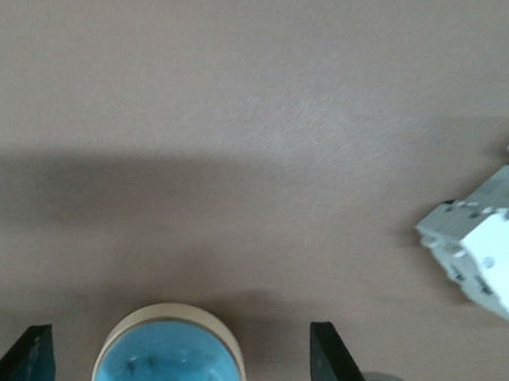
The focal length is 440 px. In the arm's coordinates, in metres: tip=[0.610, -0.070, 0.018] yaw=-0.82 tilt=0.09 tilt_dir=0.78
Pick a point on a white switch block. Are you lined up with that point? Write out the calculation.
White switch block: pixel (508, 244)
Going straight down, the gripper lands at: (182, 323)
Offset right in the picture ≈ 0.116 m
Offset up in the picture ≈ 0.034 m
Picture right, in the arm's axes = (cos(yaw), sin(yaw)) = (cos(-0.82), sin(-0.82)) = (0.682, -0.731)
Picture up, in the arm's axes = (-sin(yaw), cos(yaw)) = (0.731, 0.682)
Move = offset right * picture right + offset up * picture up = 0.116 * (0.682, -0.731) + 0.034 * (0.731, 0.682) = (0.104, -0.062) m
New position = tip + move = (0.610, -0.070) + (0.104, -0.062) = (0.714, -0.132) m
Length of the move = sqrt(0.104^2 + (-0.062)^2) = 0.121 m
Lined up (within 0.02 m)? 0.121 >= 0.02, so no
